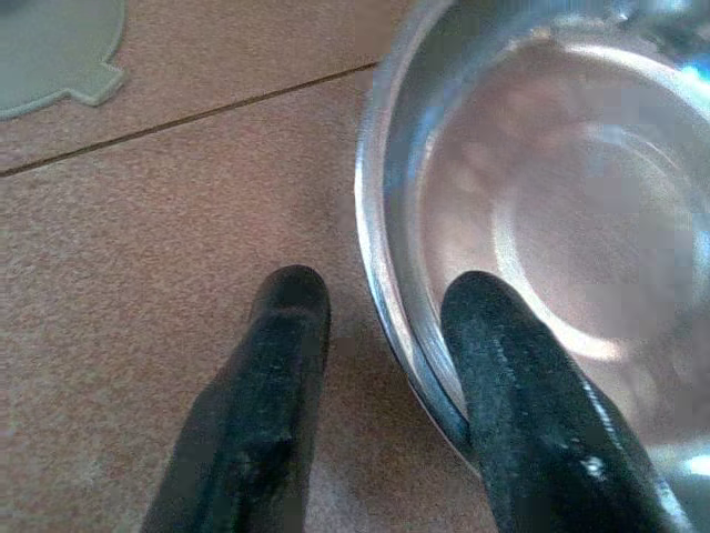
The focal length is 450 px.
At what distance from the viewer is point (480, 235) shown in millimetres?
130

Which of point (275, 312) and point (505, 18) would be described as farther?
point (505, 18)

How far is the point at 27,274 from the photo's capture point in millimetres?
92

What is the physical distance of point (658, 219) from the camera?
14.9 centimetres

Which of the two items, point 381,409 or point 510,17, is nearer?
point 381,409

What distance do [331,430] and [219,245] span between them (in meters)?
0.051

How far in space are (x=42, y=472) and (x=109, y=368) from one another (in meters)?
0.020

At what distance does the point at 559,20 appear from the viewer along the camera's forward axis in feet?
0.469

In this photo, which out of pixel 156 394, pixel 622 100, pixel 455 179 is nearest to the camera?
pixel 156 394

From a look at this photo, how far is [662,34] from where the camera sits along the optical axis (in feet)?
0.486

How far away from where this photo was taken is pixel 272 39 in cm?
14.1

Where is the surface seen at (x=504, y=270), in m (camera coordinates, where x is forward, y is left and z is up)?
(0.129, -0.042, -0.001)

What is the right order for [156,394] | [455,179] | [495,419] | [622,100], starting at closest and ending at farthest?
1. [495,419]
2. [156,394]
3. [455,179]
4. [622,100]

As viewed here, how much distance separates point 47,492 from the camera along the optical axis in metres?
0.079

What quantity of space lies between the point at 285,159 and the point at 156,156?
0.033 meters

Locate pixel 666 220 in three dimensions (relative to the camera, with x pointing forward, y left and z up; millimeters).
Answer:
(149, -103, 15)

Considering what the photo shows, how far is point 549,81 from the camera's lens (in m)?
0.146

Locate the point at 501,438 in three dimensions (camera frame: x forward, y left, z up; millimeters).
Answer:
(64, -20, -25)

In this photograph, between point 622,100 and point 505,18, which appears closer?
point 505,18

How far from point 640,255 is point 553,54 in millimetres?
71

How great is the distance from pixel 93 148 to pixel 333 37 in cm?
8.5

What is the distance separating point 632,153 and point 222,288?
0.460 ft

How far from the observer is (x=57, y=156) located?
103mm
